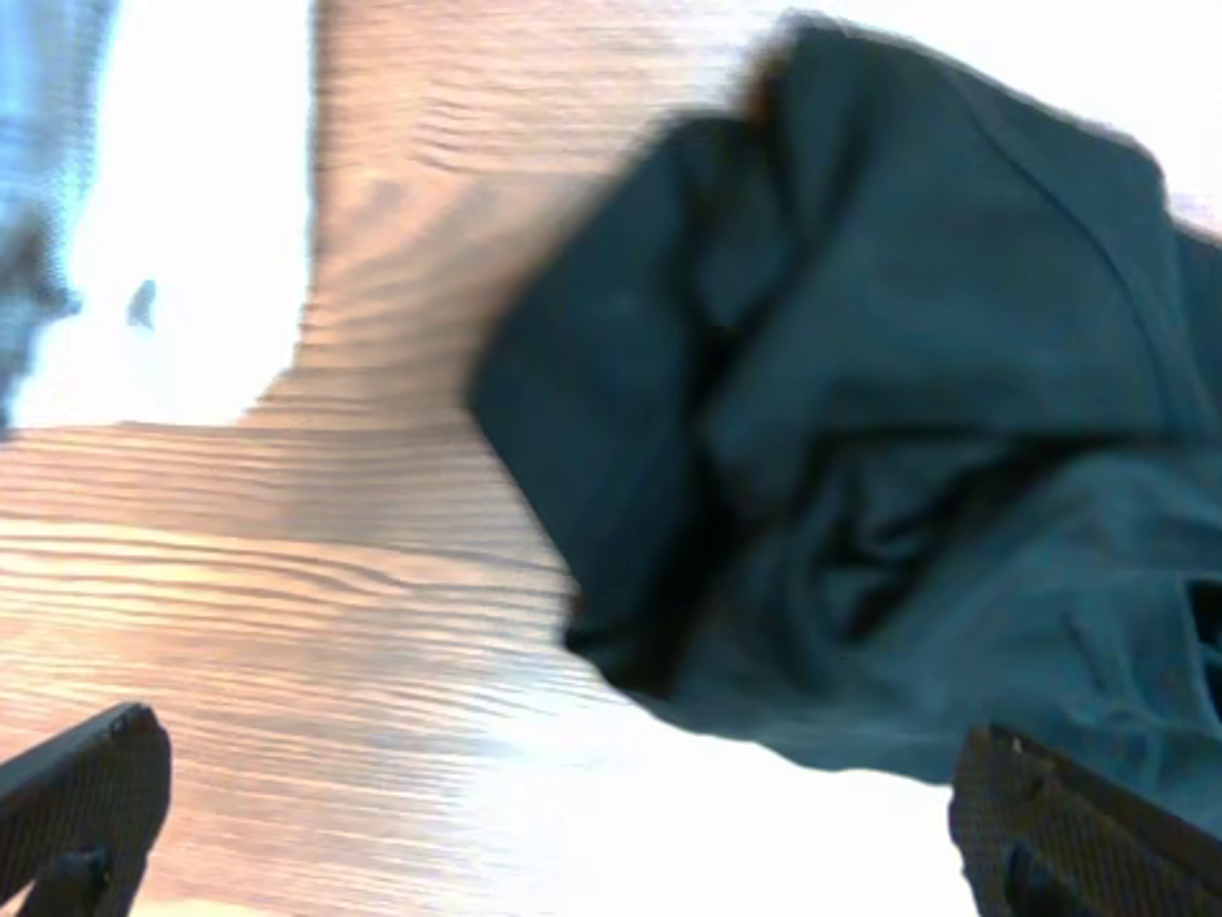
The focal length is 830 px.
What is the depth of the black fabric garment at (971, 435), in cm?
25.3
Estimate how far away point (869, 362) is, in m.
0.24
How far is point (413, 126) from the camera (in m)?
0.25
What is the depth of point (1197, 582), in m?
0.24
